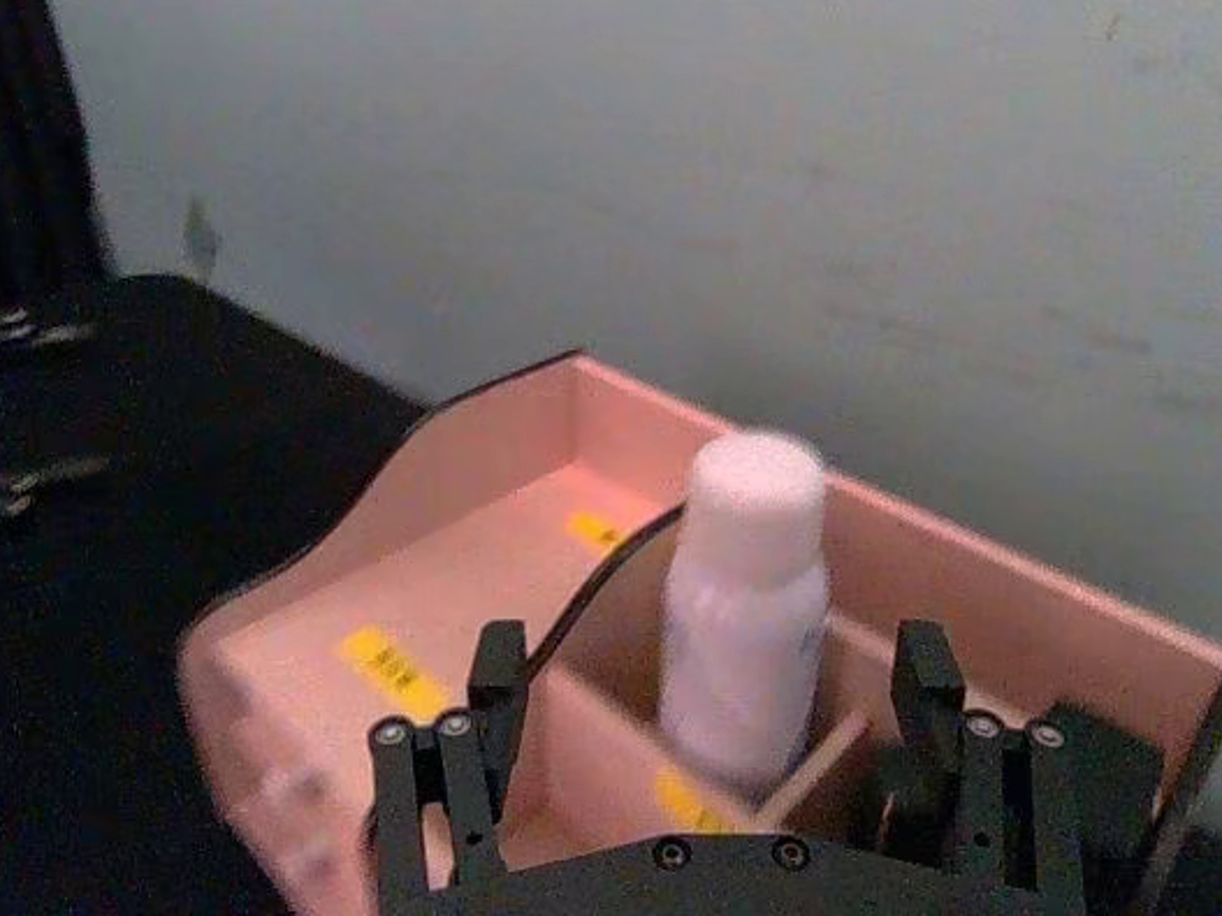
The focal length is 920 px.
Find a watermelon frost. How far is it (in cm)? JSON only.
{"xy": [738, 604], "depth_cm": 23.1}
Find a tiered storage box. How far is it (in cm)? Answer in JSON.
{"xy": [467, 569], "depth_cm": 35.7}
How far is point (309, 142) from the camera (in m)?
0.641
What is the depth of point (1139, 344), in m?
0.329
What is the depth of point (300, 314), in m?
0.735
